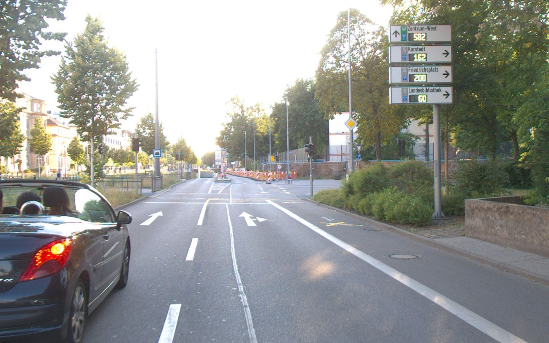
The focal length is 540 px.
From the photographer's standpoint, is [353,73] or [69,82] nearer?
[69,82]

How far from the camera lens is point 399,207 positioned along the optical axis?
1463 centimetres

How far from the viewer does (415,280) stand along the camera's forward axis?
24.6 ft

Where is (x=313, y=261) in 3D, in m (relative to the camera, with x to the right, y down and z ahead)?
(0.66, 1.46, 9.05)

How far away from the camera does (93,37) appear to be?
21.9m

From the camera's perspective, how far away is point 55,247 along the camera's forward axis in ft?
13.2

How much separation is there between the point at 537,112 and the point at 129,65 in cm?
1663

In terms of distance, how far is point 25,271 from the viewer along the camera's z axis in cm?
362

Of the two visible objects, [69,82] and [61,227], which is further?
[69,82]

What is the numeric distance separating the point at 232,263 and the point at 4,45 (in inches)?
286

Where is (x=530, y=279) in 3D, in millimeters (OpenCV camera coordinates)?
(3715, 1493, 7651)

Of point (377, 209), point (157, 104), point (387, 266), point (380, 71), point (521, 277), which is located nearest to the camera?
point (521, 277)

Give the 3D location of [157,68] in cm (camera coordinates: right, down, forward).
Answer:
(-859, -723, 3958)

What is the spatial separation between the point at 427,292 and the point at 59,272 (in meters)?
4.64

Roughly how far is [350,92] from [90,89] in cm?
1130

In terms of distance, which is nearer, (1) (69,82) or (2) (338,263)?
(2) (338,263)

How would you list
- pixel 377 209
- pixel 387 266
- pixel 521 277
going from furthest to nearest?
pixel 377 209 > pixel 387 266 > pixel 521 277

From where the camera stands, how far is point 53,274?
3.98m

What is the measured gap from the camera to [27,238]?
13.0 ft

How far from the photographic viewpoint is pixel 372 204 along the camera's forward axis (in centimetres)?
1733

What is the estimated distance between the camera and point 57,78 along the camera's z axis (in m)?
21.9

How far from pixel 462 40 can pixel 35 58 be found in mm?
13009

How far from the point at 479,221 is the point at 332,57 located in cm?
1617
